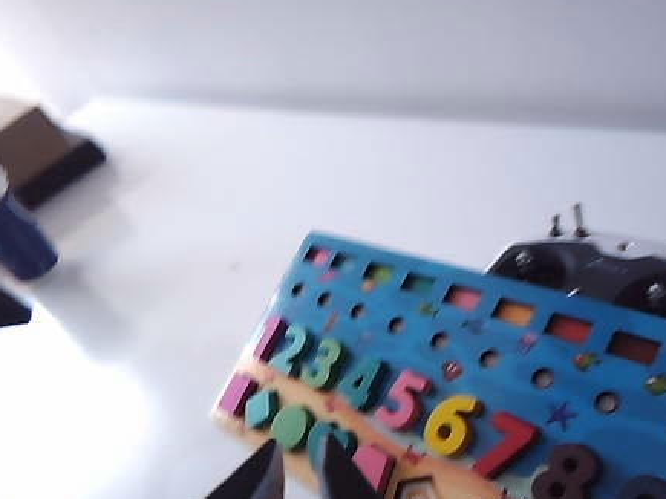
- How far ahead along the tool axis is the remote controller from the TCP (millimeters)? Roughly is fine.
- 267 mm
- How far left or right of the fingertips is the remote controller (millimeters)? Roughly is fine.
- right by 188 mm
